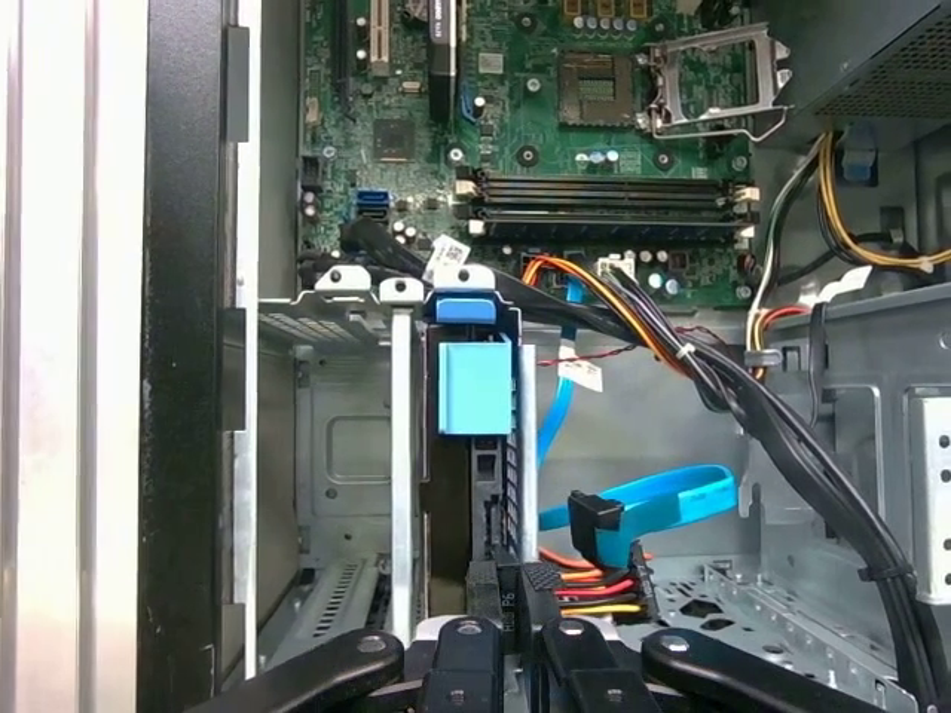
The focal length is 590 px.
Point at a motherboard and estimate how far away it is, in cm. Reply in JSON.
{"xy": [483, 122], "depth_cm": 31.5}
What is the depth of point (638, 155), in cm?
32.0
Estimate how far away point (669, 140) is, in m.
0.321
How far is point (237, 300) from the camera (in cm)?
15.3
